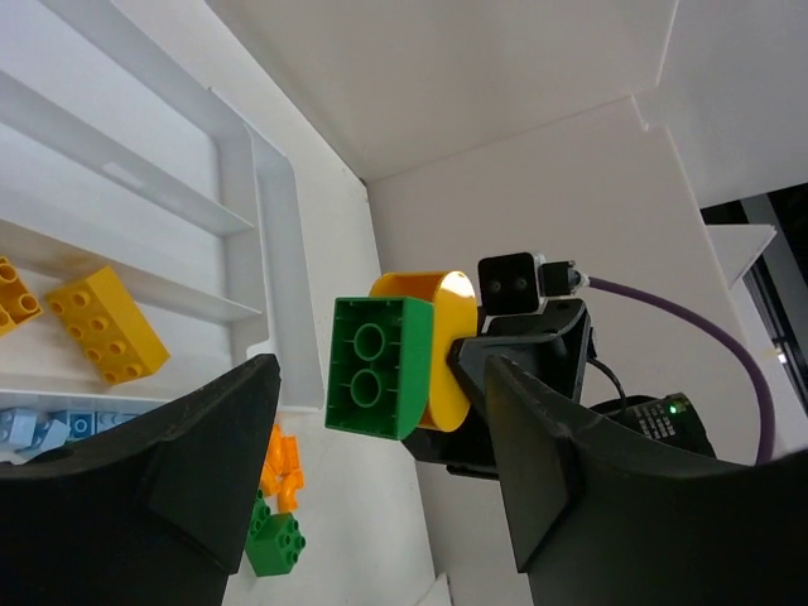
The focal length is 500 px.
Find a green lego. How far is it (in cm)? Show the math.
Pixel: (383, 333)
Opposite edges: (374, 436), (386, 297)
Size in the image = √((386 − 374)² + (436 − 297)²) = 140 px
True size ≈ 4.8 cm
Distance = focal length × true size / size in the image = 500 × 4.8 / 140 = 17.1 cm
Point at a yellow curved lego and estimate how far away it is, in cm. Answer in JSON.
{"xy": [450, 289], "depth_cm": 19.5}
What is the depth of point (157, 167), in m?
0.326
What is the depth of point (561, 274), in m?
0.319
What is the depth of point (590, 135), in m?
0.861
